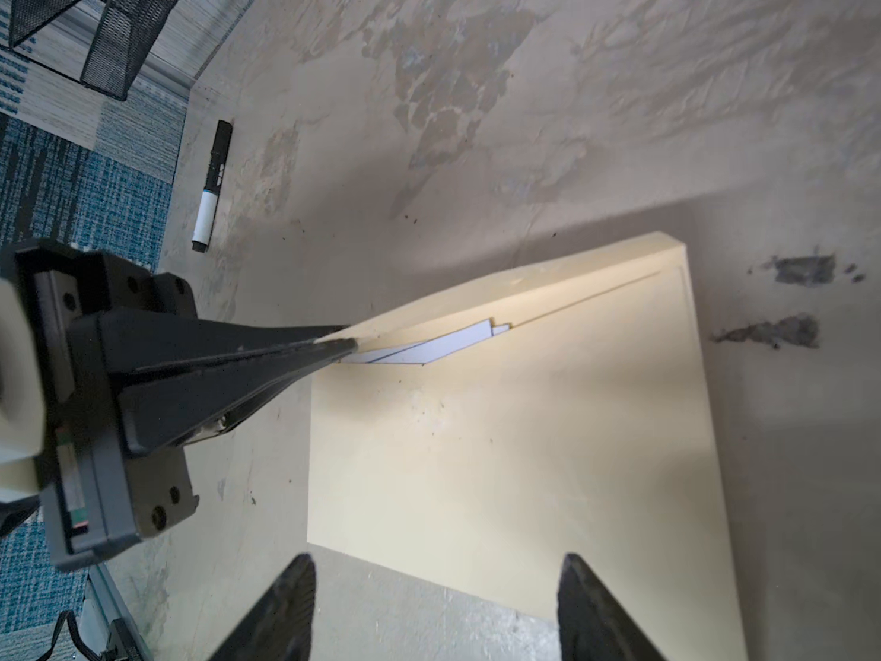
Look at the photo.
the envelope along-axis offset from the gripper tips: 6.2 cm
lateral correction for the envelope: Right
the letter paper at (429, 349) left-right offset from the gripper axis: Left: 0.5 cm
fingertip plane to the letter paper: 11.4 cm
